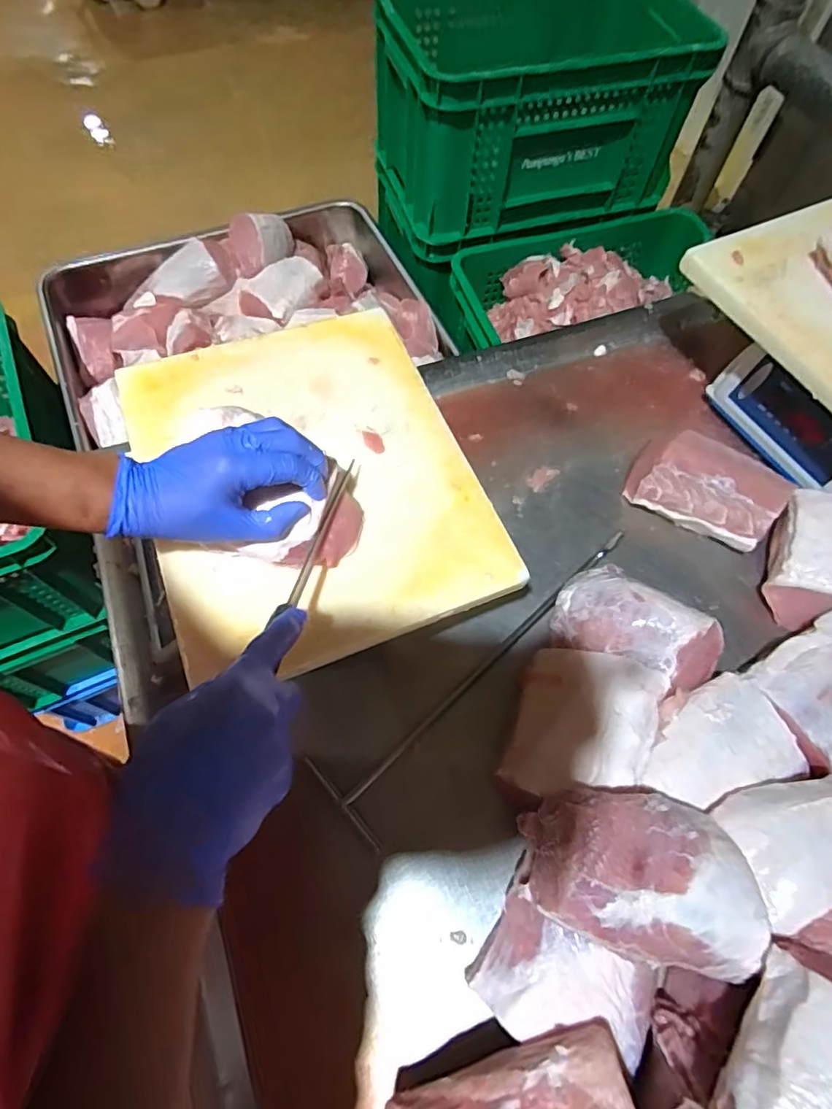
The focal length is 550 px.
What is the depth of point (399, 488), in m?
0.53
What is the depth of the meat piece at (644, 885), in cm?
43.9
